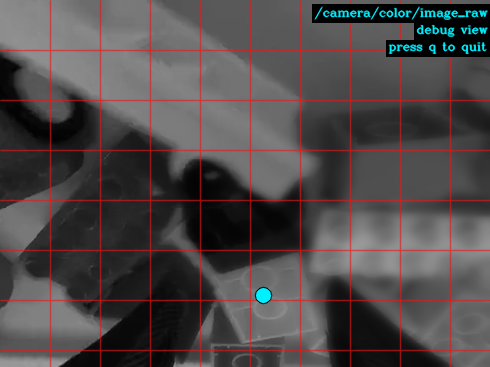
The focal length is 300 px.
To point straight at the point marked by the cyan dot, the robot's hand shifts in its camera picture down.
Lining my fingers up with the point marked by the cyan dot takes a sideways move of 0.4 cm to the right.
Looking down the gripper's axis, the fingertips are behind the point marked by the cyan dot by 1.3 cm.
